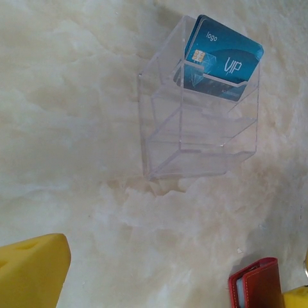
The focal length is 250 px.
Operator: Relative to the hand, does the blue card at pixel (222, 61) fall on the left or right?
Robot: right
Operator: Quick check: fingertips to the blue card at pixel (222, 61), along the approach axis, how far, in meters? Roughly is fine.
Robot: 0.17
